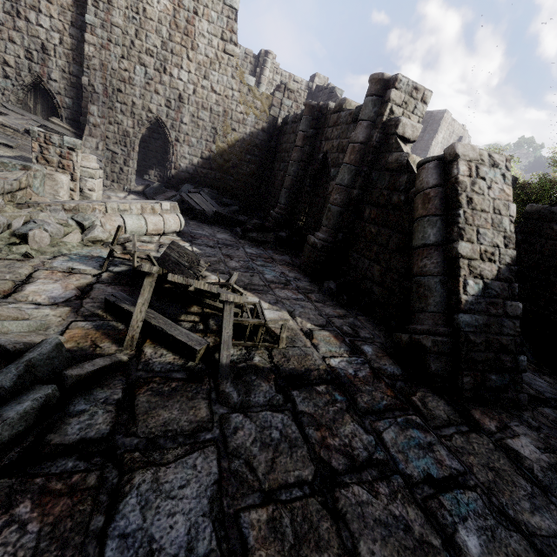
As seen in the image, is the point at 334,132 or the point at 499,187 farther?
the point at 334,132

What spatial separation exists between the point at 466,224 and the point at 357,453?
14.7 ft

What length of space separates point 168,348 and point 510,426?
5.35m

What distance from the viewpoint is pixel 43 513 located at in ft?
6.43

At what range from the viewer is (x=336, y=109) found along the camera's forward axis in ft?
34.0

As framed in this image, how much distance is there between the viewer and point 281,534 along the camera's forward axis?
2.22 metres

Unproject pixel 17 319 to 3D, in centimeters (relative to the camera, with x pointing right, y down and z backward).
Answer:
(-342, 54, -366)

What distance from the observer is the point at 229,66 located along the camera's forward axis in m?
14.5

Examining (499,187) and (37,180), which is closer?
(499,187)

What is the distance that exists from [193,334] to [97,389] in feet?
4.31

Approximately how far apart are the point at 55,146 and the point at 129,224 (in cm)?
441

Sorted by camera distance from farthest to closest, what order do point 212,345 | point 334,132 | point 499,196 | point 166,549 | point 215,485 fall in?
point 334,132 > point 499,196 > point 212,345 > point 215,485 > point 166,549

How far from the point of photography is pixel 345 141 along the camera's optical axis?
31.6 ft

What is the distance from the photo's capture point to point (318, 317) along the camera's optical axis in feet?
20.9

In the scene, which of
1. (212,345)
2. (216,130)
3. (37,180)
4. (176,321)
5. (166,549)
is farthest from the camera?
(216,130)

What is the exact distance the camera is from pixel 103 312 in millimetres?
4348

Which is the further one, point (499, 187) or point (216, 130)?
point (216, 130)

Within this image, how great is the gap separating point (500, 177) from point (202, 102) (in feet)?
47.6

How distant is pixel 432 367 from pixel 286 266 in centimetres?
577

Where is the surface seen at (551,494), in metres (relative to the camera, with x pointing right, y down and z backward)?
(3.23, 2.56, -3.29)

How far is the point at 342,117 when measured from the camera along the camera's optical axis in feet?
32.8

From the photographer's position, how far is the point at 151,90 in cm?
1393

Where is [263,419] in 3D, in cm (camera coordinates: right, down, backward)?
(-18, 163, -321)
